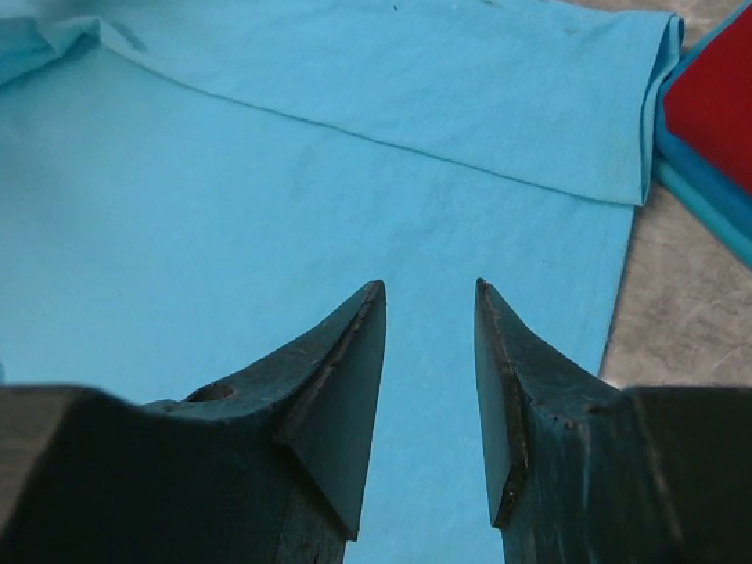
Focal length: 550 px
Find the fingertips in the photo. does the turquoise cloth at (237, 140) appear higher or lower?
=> In the photo, the turquoise cloth at (237, 140) appears higher than the fingertips.
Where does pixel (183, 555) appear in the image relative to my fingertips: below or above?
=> In the image, pixel (183, 555) is below the fingertips.
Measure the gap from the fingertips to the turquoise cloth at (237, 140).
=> The turquoise cloth at (237, 140) is 24.4 cm away.
